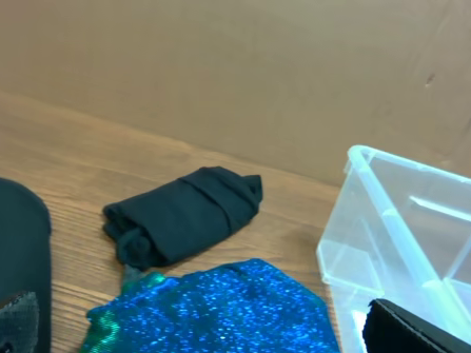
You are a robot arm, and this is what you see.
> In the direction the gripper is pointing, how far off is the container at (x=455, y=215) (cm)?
26.9 cm
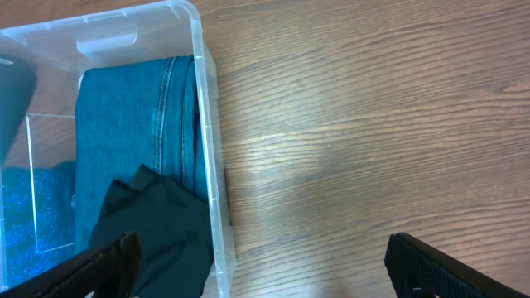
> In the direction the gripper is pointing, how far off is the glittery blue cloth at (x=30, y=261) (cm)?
17.7 cm
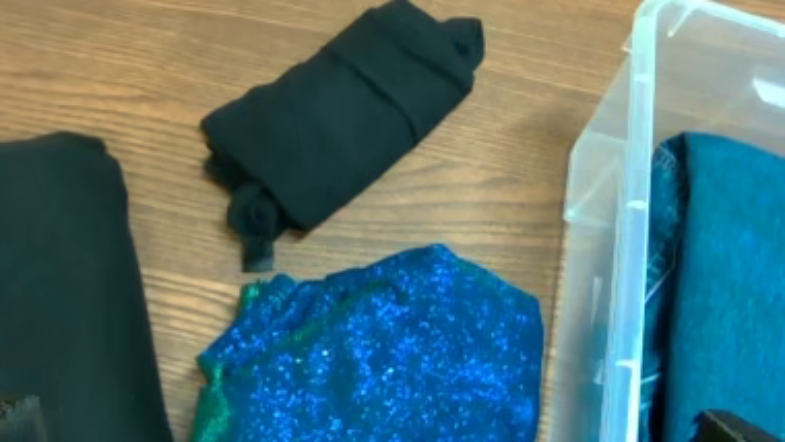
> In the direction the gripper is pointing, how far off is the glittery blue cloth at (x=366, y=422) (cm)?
16.8 cm
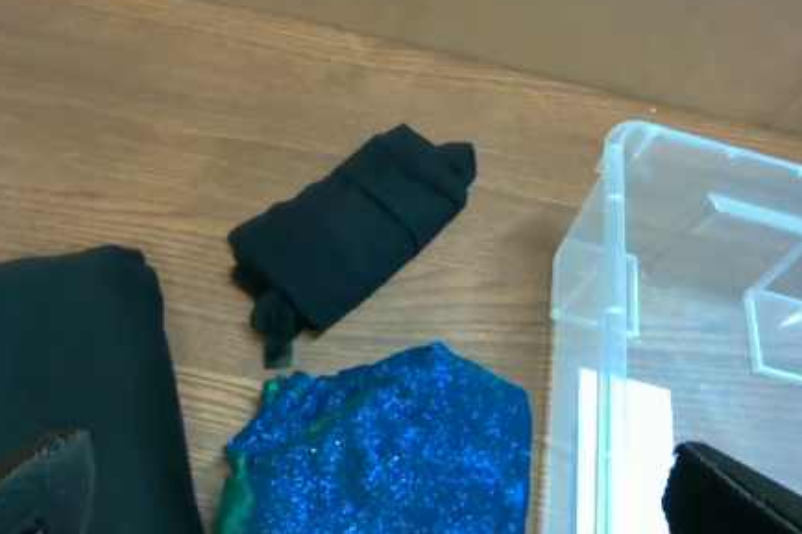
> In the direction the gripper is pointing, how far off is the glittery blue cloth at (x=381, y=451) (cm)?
18.1 cm
